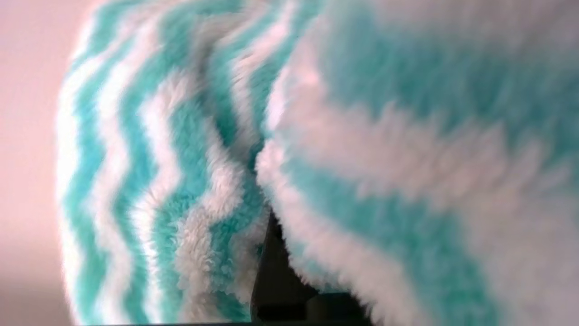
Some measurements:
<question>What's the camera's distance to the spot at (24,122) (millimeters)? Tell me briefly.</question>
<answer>155mm.</answer>
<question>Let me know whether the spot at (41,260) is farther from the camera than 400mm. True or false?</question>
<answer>false</answer>
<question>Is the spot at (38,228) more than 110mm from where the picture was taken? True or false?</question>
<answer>true</answer>
